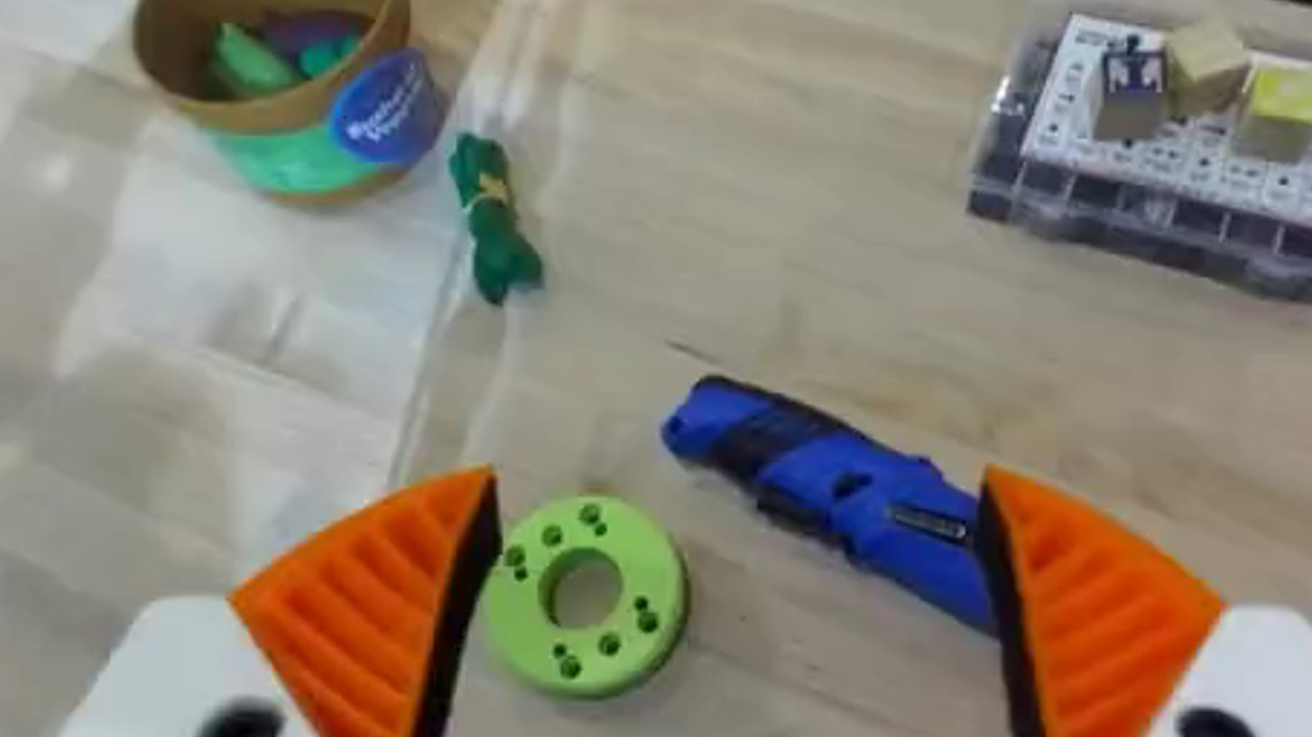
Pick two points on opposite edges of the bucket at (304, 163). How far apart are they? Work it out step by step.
Physical span: about 13.5 cm
Opposite edges: (140, 66), (420, 66)
Span in pixels = 420 - 140 = 280 px
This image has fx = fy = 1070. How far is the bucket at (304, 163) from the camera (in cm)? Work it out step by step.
Distance = focal length * physical span / span in pixels = 1070 * 13.5 / 280 = 51.6 cm
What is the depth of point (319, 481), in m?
0.516
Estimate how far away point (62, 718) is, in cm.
48.6
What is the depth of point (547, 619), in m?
0.455
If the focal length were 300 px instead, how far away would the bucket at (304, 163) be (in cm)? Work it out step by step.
Distance = focal length * physical span / span in pixels = 300 * 13.5 / 280 = 14.5 cm
